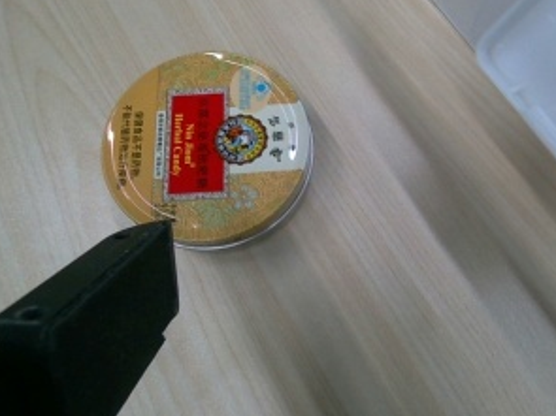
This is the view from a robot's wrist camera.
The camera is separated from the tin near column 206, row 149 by 13.7 centimeters.
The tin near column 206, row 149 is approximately 7.0 centimeters in width.
